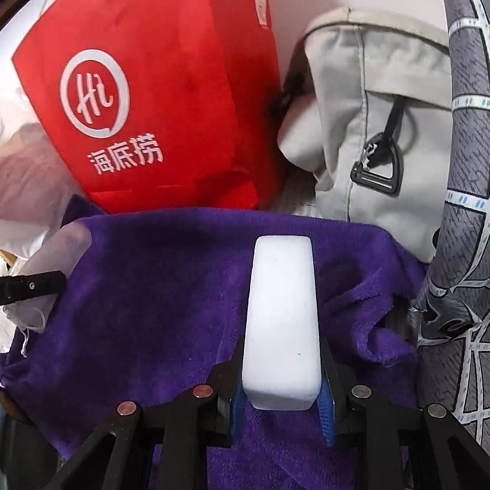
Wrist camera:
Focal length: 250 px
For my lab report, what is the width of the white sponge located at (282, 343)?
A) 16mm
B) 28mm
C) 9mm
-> B
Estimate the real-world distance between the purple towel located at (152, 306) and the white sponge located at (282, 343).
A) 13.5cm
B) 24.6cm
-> A
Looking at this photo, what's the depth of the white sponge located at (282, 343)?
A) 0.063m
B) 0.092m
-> B
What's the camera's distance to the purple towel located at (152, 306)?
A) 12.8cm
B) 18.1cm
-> B
